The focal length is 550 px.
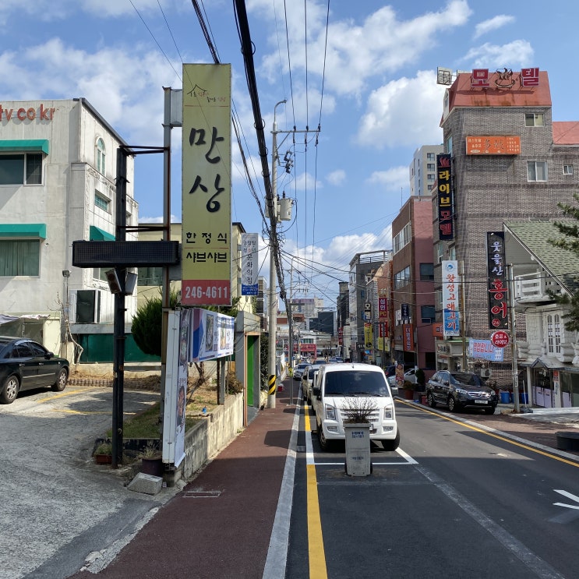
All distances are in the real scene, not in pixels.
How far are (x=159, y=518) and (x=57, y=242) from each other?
58.7 feet

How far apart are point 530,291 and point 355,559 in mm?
23957

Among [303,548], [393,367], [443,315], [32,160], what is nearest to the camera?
[303,548]

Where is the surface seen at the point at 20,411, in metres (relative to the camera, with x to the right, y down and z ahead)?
(-5.92, 2.69, 12.12)

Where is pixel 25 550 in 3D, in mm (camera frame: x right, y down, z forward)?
(-2501, 2471, 5211)

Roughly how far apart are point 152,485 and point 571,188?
3823cm

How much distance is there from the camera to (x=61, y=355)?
22.1 meters

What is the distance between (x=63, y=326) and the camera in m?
21.8

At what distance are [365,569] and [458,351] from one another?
35.4 metres

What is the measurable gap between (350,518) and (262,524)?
3.81ft

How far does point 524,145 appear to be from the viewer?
38.5 metres

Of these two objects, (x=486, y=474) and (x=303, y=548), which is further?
(x=486, y=474)

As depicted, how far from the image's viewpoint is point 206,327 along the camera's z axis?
34.2ft

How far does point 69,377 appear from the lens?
1878 cm

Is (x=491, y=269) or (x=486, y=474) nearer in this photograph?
(x=486, y=474)

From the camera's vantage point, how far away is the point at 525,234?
2780cm

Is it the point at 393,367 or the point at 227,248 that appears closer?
the point at 227,248

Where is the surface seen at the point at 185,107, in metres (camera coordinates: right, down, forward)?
(-1.74, -3.04, 9.22)

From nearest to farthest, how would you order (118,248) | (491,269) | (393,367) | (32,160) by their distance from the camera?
(118,248)
(32,160)
(491,269)
(393,367)

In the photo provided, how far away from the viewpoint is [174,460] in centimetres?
809

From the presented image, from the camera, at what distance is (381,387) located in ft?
43.8

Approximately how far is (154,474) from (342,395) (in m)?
5.93

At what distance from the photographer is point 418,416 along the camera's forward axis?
21469 millimetres
